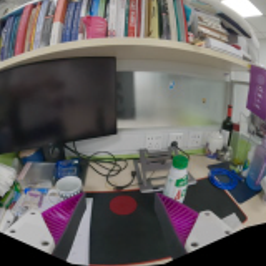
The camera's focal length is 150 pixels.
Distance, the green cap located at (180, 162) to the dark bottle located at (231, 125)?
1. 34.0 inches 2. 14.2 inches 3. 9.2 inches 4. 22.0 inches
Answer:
4
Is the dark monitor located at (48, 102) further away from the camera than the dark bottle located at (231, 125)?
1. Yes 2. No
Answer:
2
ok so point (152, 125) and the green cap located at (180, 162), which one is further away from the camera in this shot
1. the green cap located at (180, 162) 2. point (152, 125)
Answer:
2
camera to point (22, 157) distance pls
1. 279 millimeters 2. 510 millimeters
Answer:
2
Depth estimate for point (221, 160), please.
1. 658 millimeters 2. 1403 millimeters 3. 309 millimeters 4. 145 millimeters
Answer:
1
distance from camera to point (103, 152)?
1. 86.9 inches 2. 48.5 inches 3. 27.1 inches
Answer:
3
